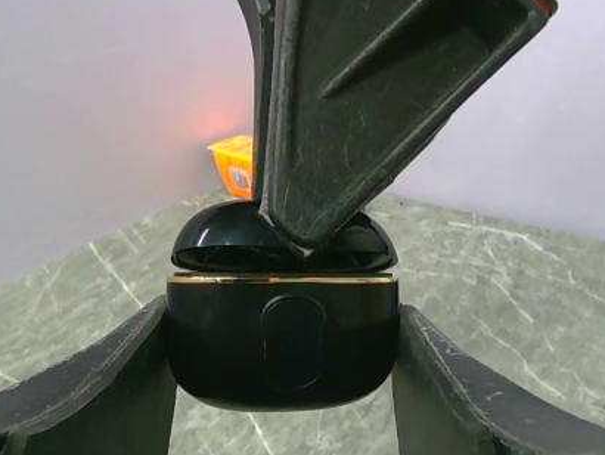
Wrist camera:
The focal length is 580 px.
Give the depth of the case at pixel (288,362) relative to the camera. ~12.2 cm
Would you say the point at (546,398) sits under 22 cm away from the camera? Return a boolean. false
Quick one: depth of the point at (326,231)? ~12.0 cm
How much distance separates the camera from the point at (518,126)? ~71.5 cm
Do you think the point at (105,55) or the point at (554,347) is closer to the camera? the point at (554,347)
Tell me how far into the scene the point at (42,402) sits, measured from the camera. ~8.2 cm
